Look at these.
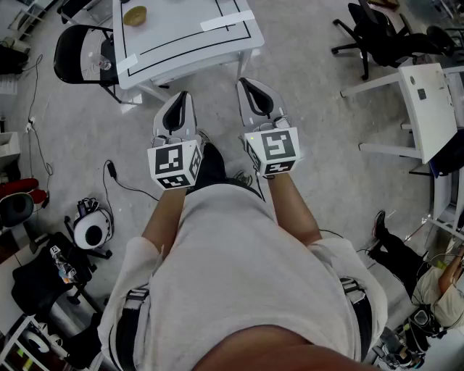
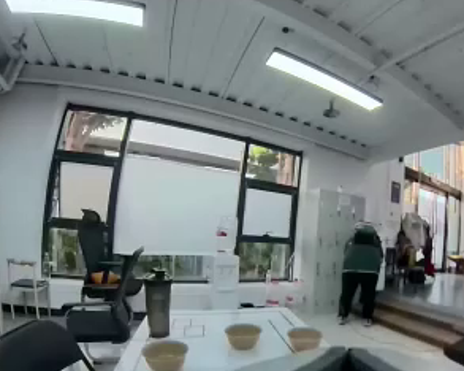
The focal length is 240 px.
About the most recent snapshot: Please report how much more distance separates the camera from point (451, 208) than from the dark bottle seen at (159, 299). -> 2.75 metres.
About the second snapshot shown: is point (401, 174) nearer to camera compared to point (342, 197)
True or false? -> False.
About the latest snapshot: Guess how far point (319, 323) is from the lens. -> 2.47 metres.
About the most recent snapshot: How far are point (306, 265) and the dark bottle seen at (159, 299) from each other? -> 2.84 metres.
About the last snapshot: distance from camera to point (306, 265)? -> 3.17 metres.
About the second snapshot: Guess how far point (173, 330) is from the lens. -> 0.78 metres.
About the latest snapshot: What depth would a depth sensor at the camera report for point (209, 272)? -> 3.42 metres.
